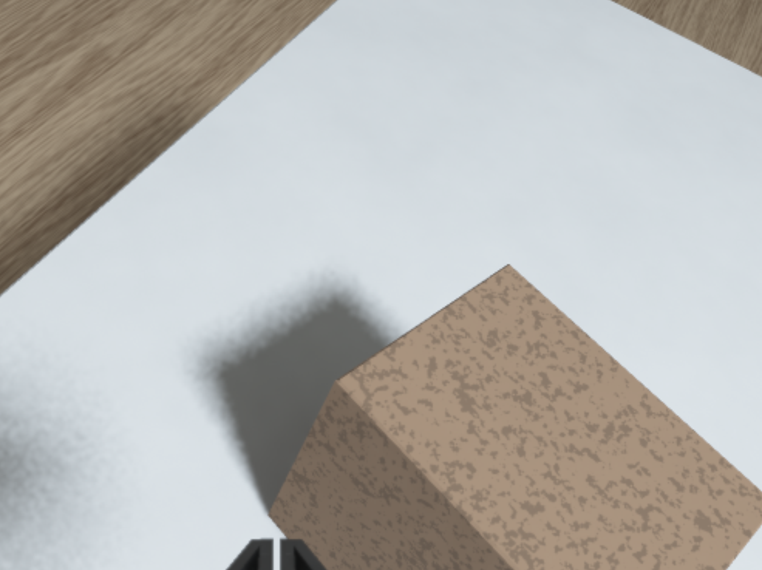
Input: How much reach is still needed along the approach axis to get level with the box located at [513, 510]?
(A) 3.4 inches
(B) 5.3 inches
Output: (A)
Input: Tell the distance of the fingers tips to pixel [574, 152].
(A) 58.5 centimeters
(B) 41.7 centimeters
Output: (B)
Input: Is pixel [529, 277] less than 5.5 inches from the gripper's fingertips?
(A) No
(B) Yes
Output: (A)
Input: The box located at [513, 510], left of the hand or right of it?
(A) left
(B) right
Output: (B)
